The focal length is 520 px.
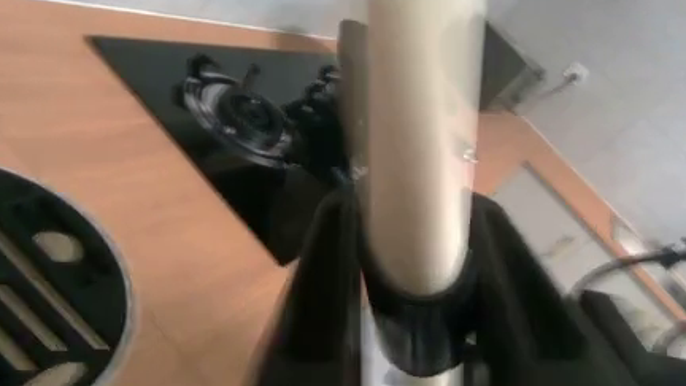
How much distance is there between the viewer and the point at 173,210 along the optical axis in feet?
2.070

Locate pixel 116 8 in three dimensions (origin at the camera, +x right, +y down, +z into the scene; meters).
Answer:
(-0.352, -0.286, 0.849)

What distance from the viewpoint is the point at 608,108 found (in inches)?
68.58

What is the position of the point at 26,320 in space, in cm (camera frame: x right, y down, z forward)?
(-13.5, 5.4, 22.4)

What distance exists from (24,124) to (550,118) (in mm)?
1675

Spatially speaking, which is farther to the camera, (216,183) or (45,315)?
(216,183)

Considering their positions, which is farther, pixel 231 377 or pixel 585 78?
pixel 585 78

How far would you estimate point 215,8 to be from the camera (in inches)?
38.34

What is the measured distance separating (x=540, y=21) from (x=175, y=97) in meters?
1.451

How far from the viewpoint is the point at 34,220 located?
26.0 cm

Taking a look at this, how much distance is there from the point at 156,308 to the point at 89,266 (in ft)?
0.894

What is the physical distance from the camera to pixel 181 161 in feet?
2.284

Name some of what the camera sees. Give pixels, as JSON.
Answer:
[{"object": "cream spatula", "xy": [413, 127]}]

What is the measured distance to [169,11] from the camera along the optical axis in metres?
0.911

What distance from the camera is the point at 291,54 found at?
3.601 ft

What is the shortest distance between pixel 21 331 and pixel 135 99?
0.559m

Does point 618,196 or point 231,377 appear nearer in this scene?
point 231,377

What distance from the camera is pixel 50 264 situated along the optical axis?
0.815 feet
